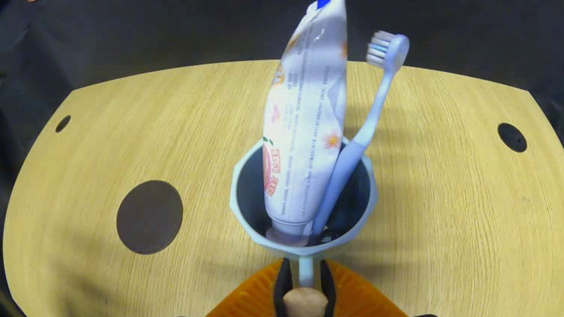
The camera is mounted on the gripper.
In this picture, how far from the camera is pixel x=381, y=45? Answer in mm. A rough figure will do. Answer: 89 mm
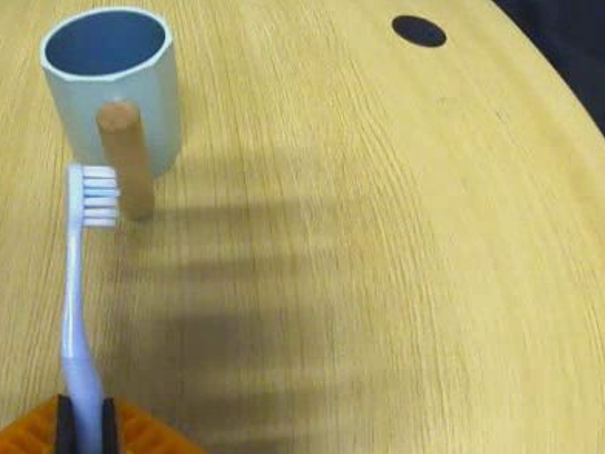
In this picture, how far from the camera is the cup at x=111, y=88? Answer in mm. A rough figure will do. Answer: 228 mm
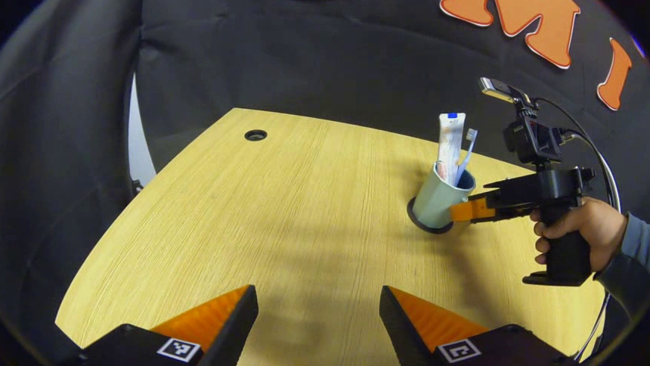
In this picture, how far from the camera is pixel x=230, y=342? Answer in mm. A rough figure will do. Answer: 84 mm
